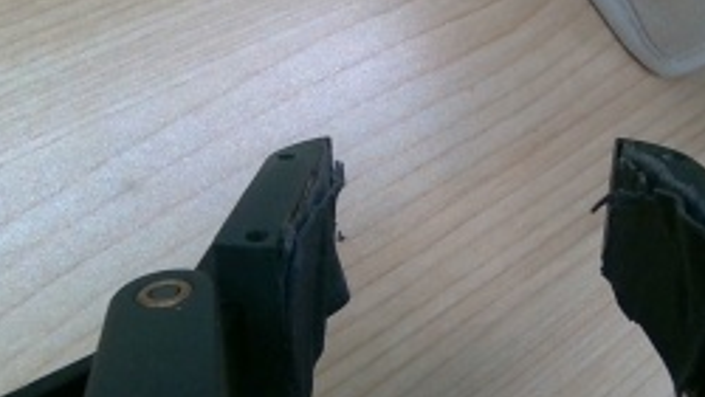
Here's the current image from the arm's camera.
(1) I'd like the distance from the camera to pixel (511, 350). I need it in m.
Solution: Its depth is about 0.141 meters.
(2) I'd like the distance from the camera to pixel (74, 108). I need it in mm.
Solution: Maybe 135 millimeters.
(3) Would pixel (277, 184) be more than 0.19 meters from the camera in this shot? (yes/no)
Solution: No.
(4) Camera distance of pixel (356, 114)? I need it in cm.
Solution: Roughly 14.5 centimeters from the viewpoint.
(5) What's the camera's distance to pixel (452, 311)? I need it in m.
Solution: The camera is 0.140 meters from pixel (452, 311).
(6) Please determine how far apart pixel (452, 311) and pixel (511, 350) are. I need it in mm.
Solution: It's about 17 millimeters.
